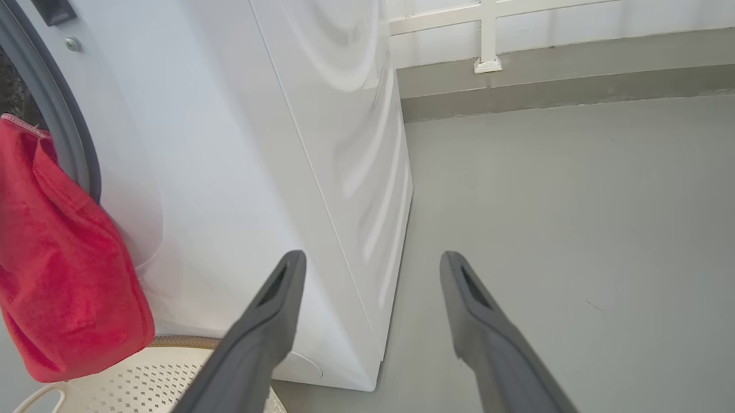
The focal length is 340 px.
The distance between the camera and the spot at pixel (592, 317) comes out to 0.441 m.
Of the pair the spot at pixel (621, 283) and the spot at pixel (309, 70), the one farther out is the spot at pixel (621, 283).
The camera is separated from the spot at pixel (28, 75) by 0.206 m.
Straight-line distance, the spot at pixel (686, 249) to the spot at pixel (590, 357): 0.241 m.
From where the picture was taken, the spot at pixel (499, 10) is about 0.834 m away.
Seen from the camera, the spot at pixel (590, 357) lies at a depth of 0.406 m.
